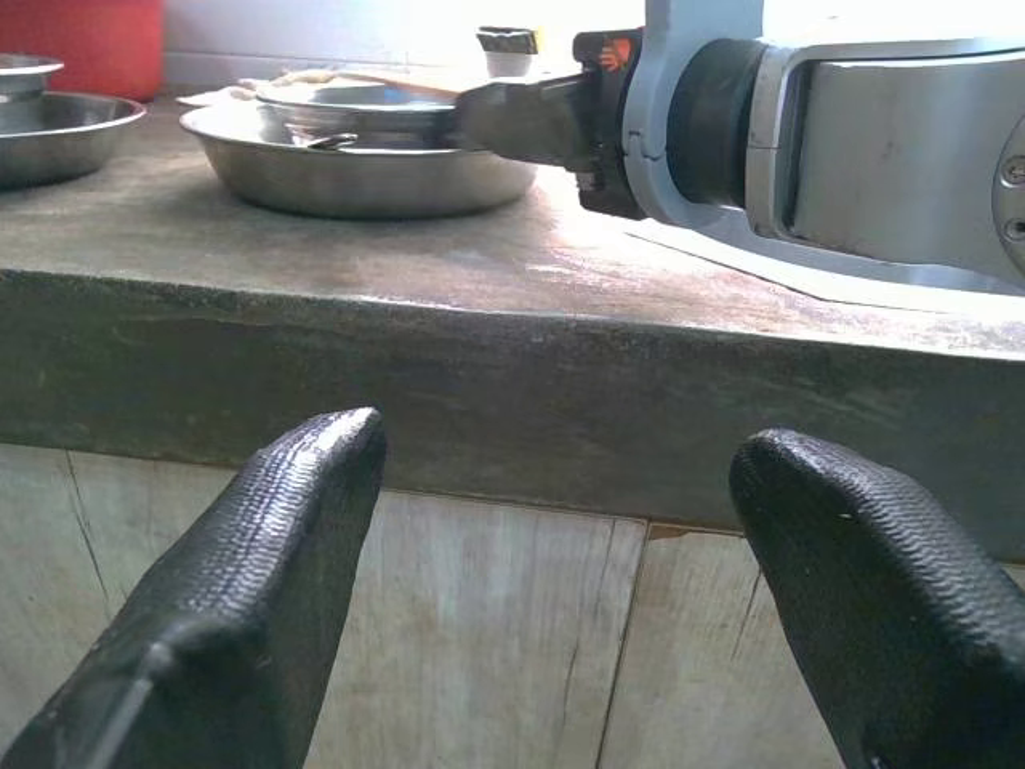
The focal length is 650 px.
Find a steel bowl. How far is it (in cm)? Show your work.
Pixel: (357, 180)
Edges: (202, 143), (495, 205)
Apparent size = √((495 - 202)² + (205 - 143)²) = 299 px
True size ≈ 13.1 cm
Distance from the camera = focal length · true size / apparent size = 650 · 13.1 / 299 = 28.5 cm
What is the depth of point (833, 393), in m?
0.207
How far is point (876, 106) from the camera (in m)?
0.141
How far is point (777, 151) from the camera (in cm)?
16.1
